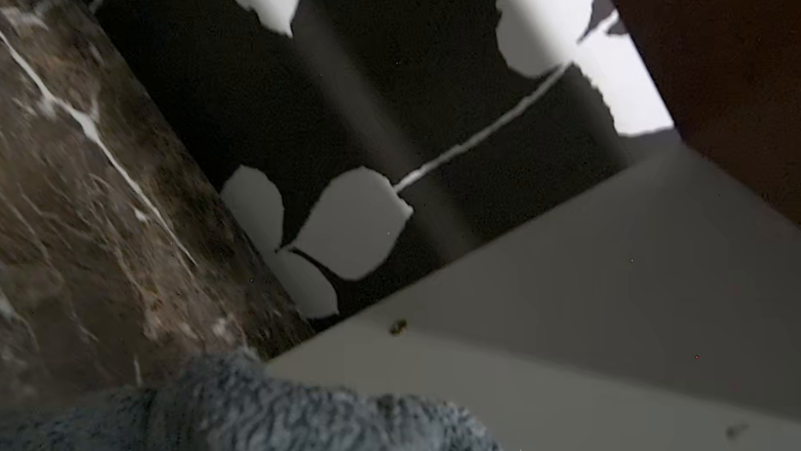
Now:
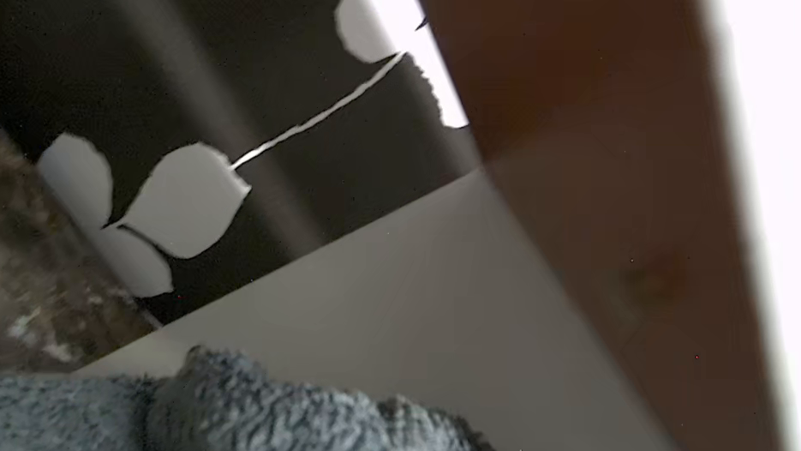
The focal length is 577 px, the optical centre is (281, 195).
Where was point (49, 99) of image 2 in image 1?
[229, 135]
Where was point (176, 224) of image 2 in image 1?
[342, 246]
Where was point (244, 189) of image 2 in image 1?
[407, 210]
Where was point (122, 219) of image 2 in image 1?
[293, 242]
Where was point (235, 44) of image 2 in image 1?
[397, 72]
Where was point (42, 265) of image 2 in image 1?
[233, 277]
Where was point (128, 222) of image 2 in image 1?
[298, 245]
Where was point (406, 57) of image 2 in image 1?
[572, 68]
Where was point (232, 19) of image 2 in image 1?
[394, 49]
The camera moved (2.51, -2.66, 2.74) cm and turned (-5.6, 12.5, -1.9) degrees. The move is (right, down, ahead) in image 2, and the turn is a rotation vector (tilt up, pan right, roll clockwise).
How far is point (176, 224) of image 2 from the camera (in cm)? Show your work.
In image 1: (342, 246)
Lens distortion: small
Corrected for the turn = (342, 246) rotated by (5.6, -12.5, 1.9) degrees = (215, 189)
Parallax in x = 215 - 176 = 39 px
Pixels from centre = 215 - 281 = -66 px
Depth = (focal length × move right - pixels from centre × move ahead) / parallax = (577 × 2.51 - (-66) × 2.74) / 39 = (1448.27 - (-180.84)) / 39 = 1629.11 / 39 = 41.8 cm
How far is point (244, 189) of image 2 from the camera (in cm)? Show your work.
In image 1: (407, 210)
Lens distortion: small
Corrected for the turn = (407, 210) rotated by (5.6, -12.5, 1.9) degrees = (280, 156)
Parallax in x = 280 - 244 = 36 px
Pixels from centre = 280 - 281 = -1 px
Depth = (focal length × move right - pixels from centre × move ahead) / parallax = (577 × 2.51 - (-1) × 2.74) / 36 = (1448.27 - (-2.74)) / 36 = 1451.01 / 36 = 40.3 cm
